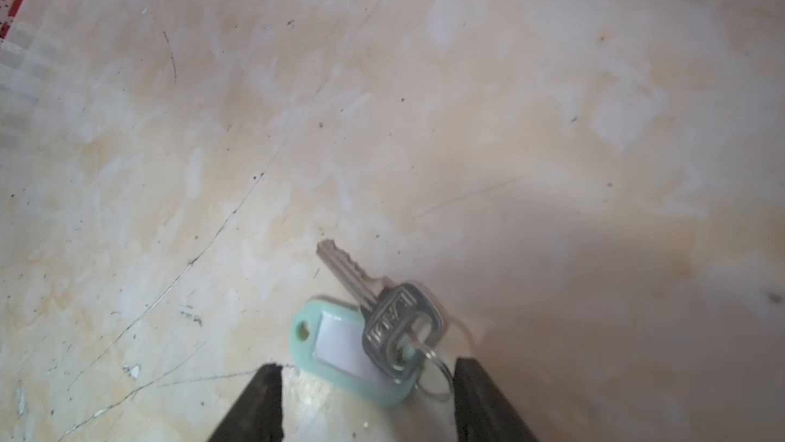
| hand-frame displacement to the keys at <394, 324> (centimeters; use signs: + is right and up and forward) | [1, 0, 2] |
